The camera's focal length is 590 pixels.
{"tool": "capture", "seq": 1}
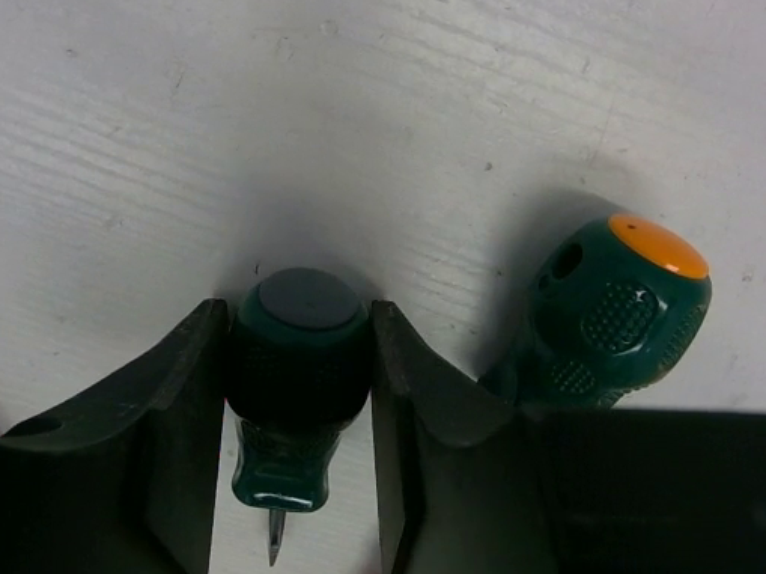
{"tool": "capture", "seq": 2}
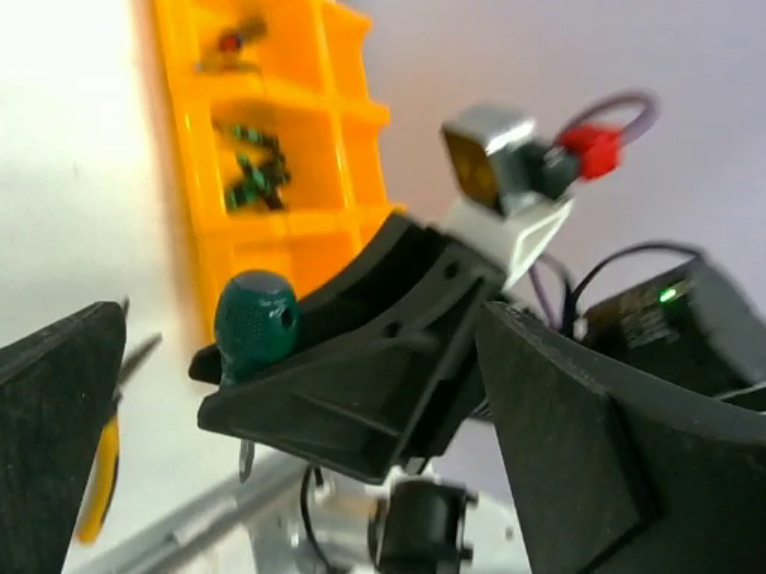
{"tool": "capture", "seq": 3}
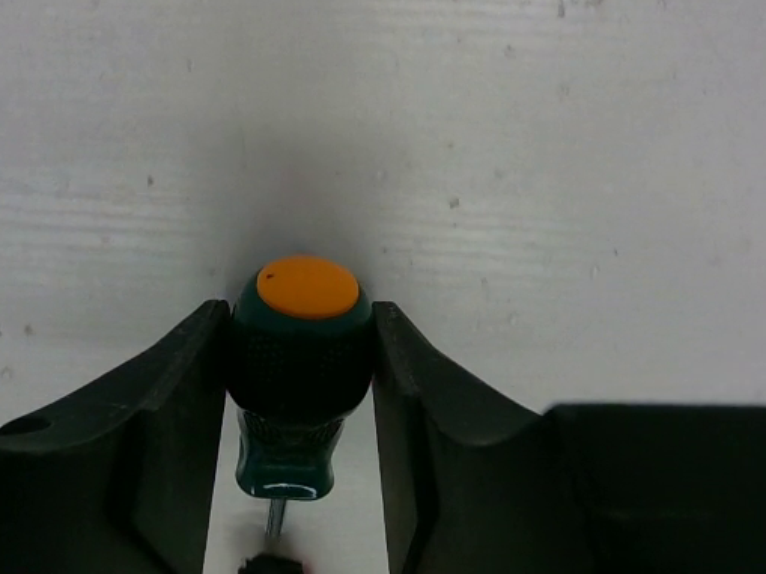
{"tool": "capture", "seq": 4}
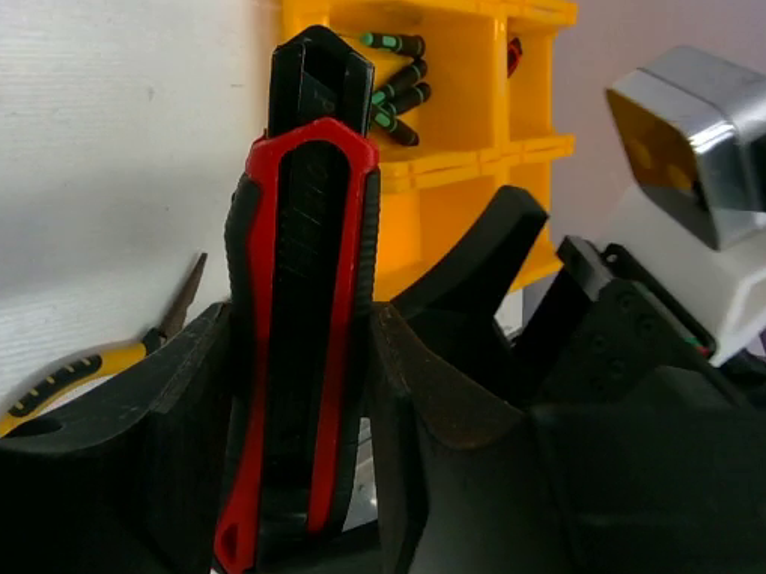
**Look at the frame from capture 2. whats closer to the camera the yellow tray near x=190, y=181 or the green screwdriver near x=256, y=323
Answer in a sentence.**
That's the green screwdriver.

